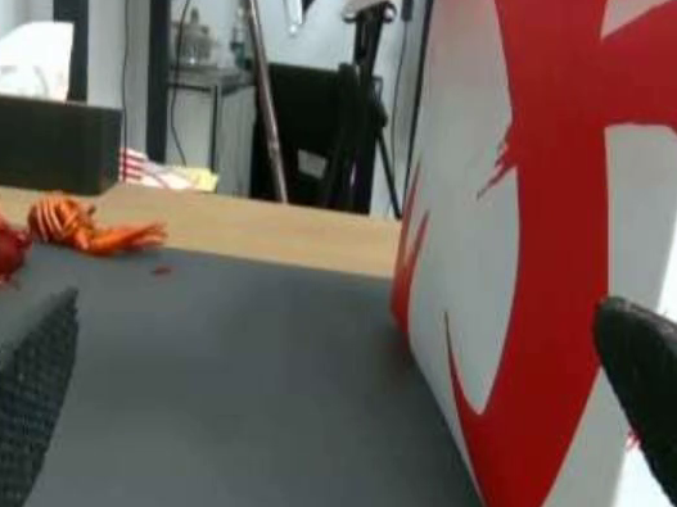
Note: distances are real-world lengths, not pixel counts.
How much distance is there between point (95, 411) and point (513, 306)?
0.205m

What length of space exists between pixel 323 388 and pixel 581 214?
0.196 metres

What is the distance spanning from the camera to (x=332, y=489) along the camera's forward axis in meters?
0.276

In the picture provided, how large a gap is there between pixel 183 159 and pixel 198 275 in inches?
53.74

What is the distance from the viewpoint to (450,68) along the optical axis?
12.08 inches

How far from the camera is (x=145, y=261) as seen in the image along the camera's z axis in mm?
518

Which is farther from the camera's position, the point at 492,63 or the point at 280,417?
the point at 280,417

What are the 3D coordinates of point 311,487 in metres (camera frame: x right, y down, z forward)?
(-0.013, 0.079, 0.276)

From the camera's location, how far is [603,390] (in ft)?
0.616

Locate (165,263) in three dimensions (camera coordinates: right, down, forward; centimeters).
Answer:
(-15.0, 0.7, 52.6)

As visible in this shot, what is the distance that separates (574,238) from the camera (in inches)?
8.05

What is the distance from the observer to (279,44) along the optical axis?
278.5 centimetres

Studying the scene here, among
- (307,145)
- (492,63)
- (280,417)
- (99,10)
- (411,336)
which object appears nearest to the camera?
(492,63)

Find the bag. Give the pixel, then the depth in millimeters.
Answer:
(640,140), 180 millimeters

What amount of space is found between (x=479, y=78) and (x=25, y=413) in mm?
221

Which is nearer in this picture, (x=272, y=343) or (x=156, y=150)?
(x=272, y=343)

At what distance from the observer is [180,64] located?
1.809 metres

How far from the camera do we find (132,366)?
1.156ft
